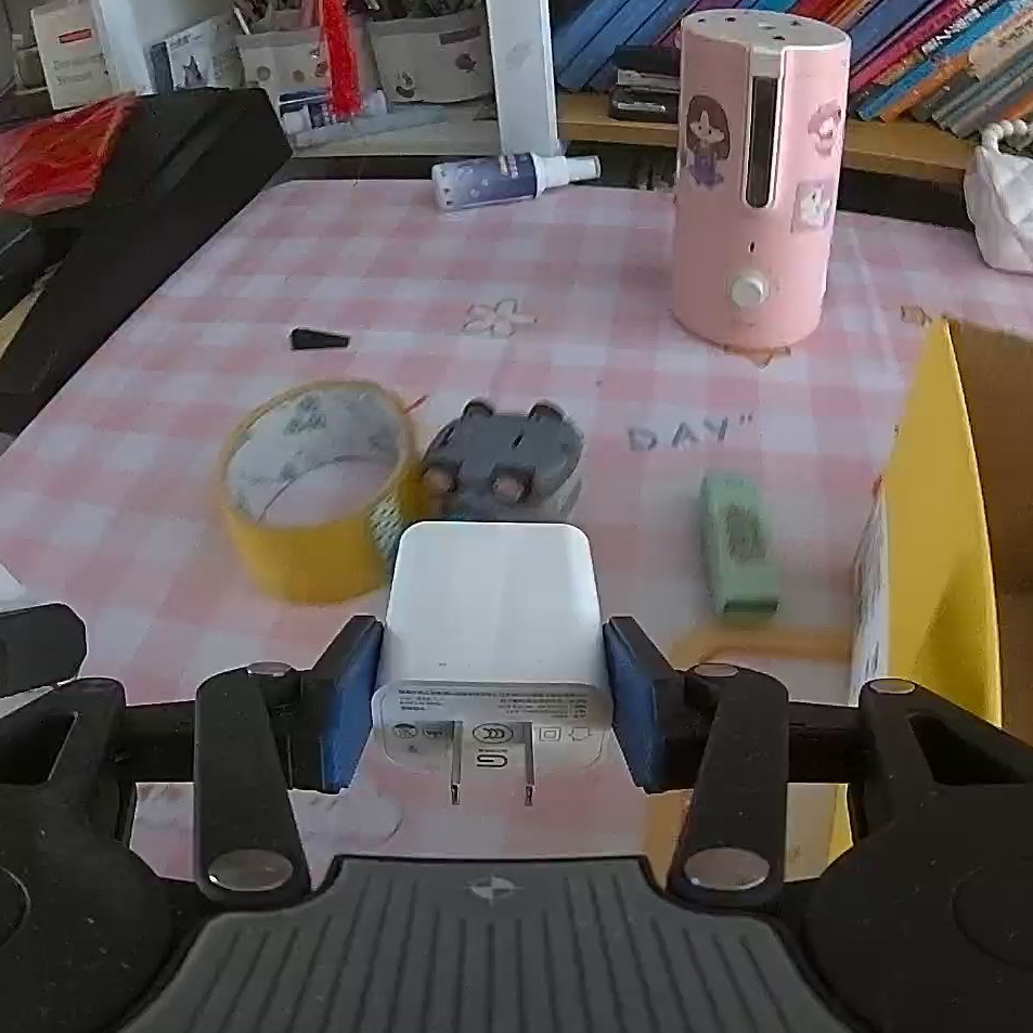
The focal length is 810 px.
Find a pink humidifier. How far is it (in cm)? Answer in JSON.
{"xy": [756, 222], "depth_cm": 35.8}
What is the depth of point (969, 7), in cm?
46.5
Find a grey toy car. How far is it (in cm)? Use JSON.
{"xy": [506, 461], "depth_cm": 29.6}
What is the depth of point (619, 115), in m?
0.56
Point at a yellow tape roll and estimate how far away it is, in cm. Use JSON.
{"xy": [317, 488], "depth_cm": 35.9}
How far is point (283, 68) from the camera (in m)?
0.73
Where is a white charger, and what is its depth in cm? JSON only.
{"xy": [490, 629], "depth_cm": 13.3}
